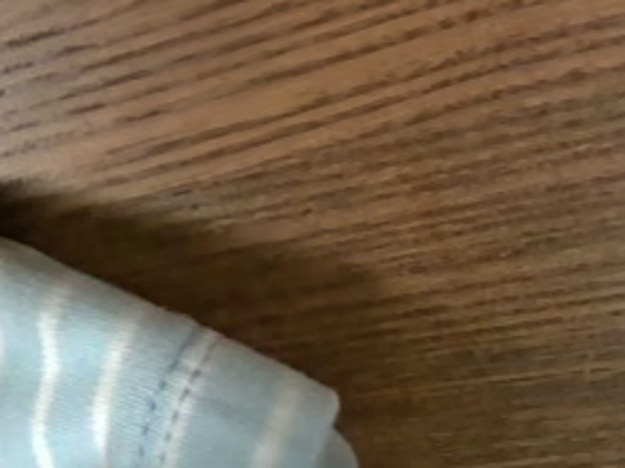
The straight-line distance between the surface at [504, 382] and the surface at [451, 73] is 0.045 metres.
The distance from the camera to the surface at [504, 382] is 0.120 metres.
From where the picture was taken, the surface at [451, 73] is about 0.111 metres away.
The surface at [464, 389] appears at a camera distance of 0.121 metres.
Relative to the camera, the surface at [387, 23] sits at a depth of 0.111 metres.
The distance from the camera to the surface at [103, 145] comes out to 0.119 metres.
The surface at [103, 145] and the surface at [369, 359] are 0.051 metres apart.
